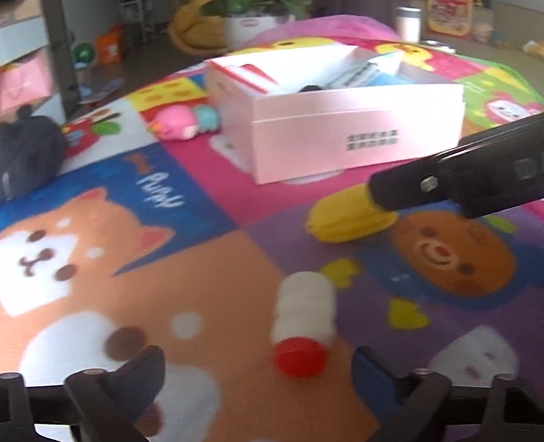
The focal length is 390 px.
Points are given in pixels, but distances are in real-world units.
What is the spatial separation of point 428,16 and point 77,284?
2285 millimetres

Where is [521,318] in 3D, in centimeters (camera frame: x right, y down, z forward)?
(13.8, 5.0, 17.6)

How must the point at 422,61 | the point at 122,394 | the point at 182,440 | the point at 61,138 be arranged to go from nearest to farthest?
the point at 122,394
the point at 182,440
the point at 61,138
the point at 422,61

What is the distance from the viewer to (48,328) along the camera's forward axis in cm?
18.7

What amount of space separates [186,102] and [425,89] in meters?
0.30

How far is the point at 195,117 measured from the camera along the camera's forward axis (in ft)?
1.24

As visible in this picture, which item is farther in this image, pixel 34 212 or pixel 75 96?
pixel 75 96

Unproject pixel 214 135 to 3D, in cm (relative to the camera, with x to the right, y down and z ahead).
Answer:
(-6.0, -9.1, 39.7)

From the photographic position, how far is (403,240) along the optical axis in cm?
23.8

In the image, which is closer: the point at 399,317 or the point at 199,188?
the point at 399,317

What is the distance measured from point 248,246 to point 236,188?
75 mm

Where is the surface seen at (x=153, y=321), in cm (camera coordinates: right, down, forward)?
(-6.2, 5.2, 19.2)

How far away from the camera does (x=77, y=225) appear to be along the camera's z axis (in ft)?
0.89

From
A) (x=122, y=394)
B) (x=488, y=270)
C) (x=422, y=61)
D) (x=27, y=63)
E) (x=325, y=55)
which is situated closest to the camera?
(x=122, y=394)

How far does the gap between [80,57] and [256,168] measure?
290.9cm

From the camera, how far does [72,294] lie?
0.21m

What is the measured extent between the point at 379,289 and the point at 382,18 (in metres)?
2.42

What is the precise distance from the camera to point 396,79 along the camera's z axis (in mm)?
346

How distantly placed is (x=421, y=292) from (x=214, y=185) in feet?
0.59

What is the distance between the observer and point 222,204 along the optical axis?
11.14 inches

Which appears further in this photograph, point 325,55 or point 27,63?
point 27,63

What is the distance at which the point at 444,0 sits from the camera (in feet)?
5.78

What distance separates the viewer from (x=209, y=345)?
7.00 inches
